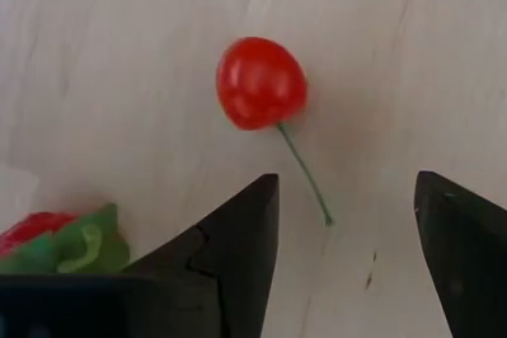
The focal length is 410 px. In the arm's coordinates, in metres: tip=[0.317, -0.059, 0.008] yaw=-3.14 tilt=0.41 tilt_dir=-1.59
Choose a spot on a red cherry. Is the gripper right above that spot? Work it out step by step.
Red cherry: at (261, 83)
Where the gripper would land: (333, 186)
Gap right in the image ≈ -0.020 m
Gap up in the image ≈ 0.027 m
Image right, in the arm's axes = (cos(yaw), sin(yaw)) = (cos(-3.14), sin(-3.14)) = (-1.000, -0.002)
Image up, in the arm's axes = (-sin(yaw), cos(yaw)) = (0.002, -1.000)
Move = gap right · image right + gap up · image up = -0.020 · (-1.000, -0.002) + 0.027 · (0.002, -1.000) = (0.020, -0.027) m
New position = tip + move = (0.317, -0.059) + (0.020, -0.027) = (0.337, -0.086) m
Length of the move = √(0.020² + (-0.027)²) = 0.034 m
Lined up (within 0.02 m)? 0.034 ≥ 0.02, so no
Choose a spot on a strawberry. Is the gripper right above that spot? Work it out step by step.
Strawberry: at (48, 240)
Where the gripper would land: (333, 186)
Gap right in the image ≈ -0.072 m
Gap up in the image ≈ -0.012 m
Image right, in the arm's axes = (cos(yaw), sin(yaw)) = (cos(-3.14), sin(-3.14)) = (-1.000, -0.002)
Image up, in the arm's axes = (-sin(yaw), cos(yaw)) = (0.002, -1.000)
Move = gap right · image right + gap up · image up = -0.072 · (-1.000, -0.002) + (-0.012) · (0.002, -1.000) = (0.072, 0.012) m
New position = tip + move = (0.317, -0.059) + (0.072, 0.012) = (0.389, -0.047) m
Length of the move = √(0.072² + 0.012²) = 0.073 m
Lined up (within 0.02 m)? 0.073 ≥ 0.02, so no
